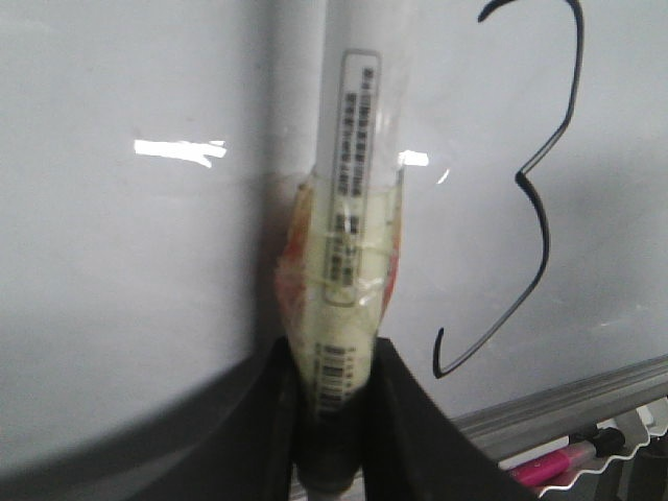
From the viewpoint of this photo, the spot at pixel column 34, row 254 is 8.8 centimetres away.
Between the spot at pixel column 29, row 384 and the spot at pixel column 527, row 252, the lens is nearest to the spot at pixel column 29, row 384.
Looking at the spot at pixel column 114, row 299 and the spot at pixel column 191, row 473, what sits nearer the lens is the spot at pixel column 191, row 473.
